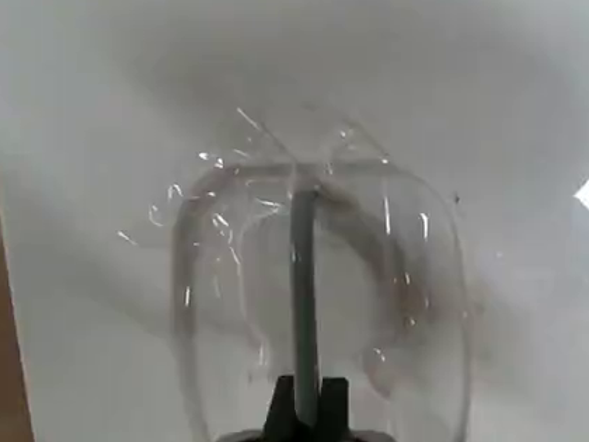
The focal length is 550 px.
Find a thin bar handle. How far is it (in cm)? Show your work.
Pixel: (302, 277)
Endpoints: (304, 424), (305, 187)
Size in the image = √((305 − 304)² + (424 − 187)²) = 237 px
Real size ≈ 7.1 cm
Distance = focal length × real size ÷ size in the image = 550 × 7.1 ÷ 237 = 16.5 cm
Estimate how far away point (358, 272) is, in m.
0.175
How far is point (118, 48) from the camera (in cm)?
17.1
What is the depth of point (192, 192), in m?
0.179
